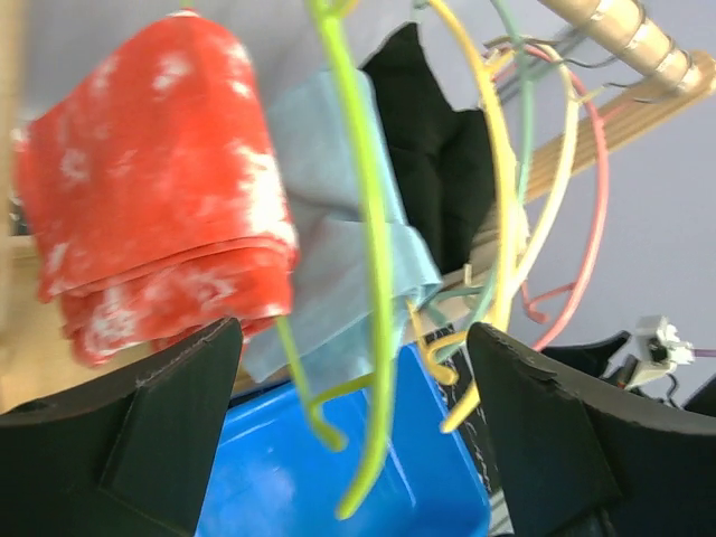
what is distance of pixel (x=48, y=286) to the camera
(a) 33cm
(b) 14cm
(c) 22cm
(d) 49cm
a
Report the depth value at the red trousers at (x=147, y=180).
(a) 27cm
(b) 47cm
a
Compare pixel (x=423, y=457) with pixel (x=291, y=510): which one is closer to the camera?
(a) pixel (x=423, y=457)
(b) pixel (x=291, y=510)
b
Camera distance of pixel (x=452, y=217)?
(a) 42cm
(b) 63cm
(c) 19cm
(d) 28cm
a
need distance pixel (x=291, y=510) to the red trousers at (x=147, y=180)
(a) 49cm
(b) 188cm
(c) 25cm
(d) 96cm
a
